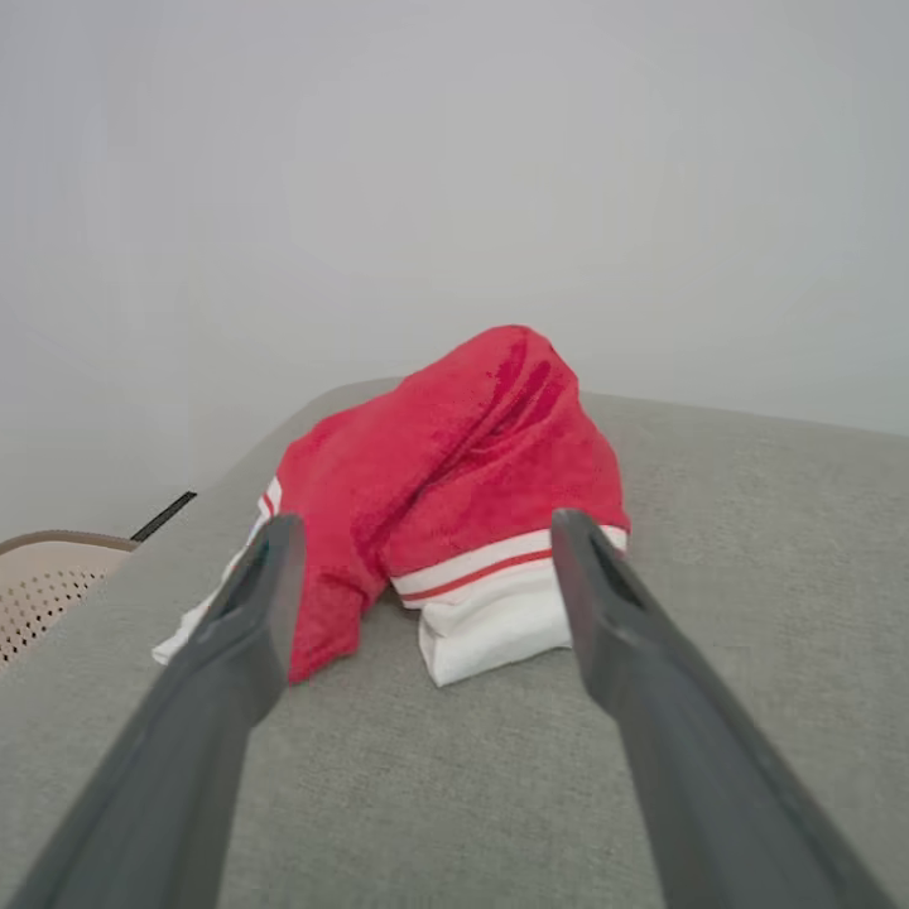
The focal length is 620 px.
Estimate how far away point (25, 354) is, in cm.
71.0
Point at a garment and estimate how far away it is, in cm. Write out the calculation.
Position in the image: (427, 477)
Edges: (395, 389), (485, 668)
Size in pixels = √((485 - 395)² + (668 - 389)²) = 293 px
Physical size ≈ 13.0 cm
Distance from the camera = focal length × physical size / size in pixels = 620 × 13.0 / 293 = 27.5 cm
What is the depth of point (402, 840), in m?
0.21
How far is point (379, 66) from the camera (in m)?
0.56
